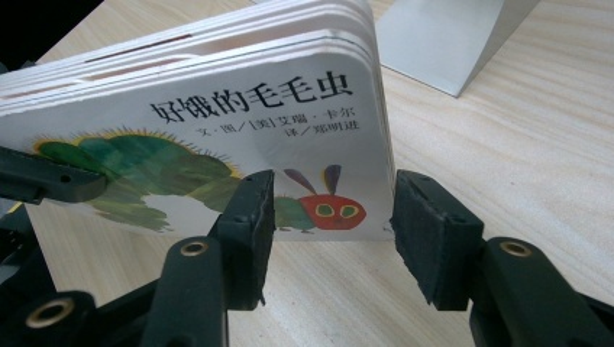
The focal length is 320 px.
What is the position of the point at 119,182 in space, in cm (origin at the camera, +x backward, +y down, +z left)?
(-14.7, 0.5, 8.8)

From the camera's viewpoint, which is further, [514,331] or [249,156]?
[249,156]

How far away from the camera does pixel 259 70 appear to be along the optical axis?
68 millimetres

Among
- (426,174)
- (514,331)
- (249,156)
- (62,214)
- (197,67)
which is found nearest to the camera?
(514,331)

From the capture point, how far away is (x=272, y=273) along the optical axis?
17.9 cm

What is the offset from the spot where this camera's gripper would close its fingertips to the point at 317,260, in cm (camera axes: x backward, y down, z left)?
(-6.2, 4.2, 0.2)

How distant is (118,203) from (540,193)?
0.222m

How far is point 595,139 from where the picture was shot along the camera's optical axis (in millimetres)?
156

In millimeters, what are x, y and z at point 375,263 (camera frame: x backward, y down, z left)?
(-164, 47, -36)

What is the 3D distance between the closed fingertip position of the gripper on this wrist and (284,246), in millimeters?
83

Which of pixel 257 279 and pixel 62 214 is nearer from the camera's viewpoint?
pixel 257 279

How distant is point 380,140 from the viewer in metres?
0.083

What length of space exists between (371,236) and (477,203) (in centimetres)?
5.7

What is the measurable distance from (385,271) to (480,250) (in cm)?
9.7

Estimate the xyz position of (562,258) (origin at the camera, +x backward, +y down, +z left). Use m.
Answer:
(-0.141, 0.038, -0.115)

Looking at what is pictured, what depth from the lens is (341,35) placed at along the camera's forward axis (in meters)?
0.065

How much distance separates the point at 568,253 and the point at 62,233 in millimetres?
326

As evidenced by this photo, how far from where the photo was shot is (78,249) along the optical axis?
23.3cm

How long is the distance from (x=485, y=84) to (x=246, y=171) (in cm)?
15.9

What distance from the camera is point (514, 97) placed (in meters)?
0.178

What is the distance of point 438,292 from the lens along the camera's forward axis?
74mm

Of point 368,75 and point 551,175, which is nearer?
point 368,75

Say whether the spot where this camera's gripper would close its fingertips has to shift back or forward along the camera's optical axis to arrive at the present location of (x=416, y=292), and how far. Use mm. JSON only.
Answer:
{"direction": "forward", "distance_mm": 40}

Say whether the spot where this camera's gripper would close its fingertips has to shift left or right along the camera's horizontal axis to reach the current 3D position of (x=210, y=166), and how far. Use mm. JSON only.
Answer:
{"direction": "left", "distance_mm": 42}

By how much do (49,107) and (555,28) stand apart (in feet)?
0.834

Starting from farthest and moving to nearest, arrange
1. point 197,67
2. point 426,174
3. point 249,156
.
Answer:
point 426,174 → point 249,156 → point 197,67

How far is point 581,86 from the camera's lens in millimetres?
170
